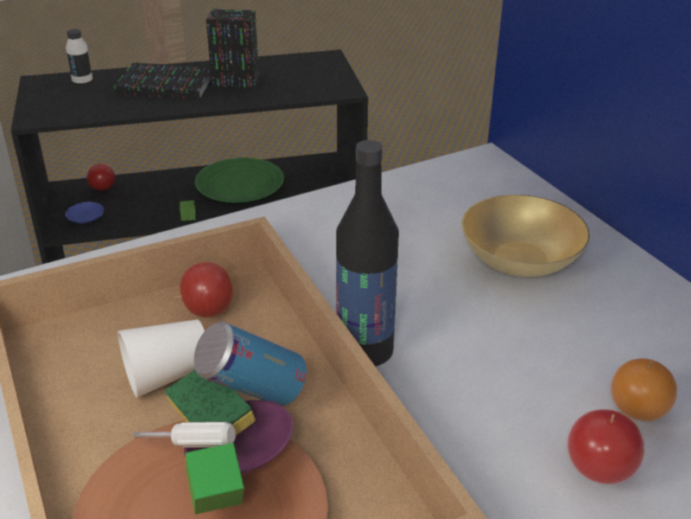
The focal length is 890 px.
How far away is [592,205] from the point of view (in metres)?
1.444

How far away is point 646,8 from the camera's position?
1230mm

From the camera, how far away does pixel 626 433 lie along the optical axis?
95.5 cm

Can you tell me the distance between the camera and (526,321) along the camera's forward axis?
1.225m

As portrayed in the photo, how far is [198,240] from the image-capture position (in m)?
1.259

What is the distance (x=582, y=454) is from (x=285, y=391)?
0.336 metres

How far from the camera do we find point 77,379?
1.123 m

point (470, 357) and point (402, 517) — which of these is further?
point (470, 357)

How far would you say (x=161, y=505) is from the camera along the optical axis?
95.7 centimetres

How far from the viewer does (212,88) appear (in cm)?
199.4

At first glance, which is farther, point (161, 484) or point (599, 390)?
point (599, 390)

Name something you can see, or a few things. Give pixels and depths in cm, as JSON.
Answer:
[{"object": "cup", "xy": [159, 354], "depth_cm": 106.1}, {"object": "bottle", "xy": [368, 259], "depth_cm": 104.8}, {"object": "cube", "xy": [214, 478], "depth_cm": 87.8}, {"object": "bowl", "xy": [524, 233], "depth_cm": 138.5}]

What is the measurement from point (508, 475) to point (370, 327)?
0.244 meters

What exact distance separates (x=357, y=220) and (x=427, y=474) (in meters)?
0.299

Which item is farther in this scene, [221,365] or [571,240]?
[571,240]

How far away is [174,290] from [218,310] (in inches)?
4.40

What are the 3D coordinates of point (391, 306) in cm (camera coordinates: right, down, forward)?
(5.8, 5.9, 111.0)

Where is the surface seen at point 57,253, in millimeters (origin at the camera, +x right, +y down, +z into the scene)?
(-715, -14, 2205)
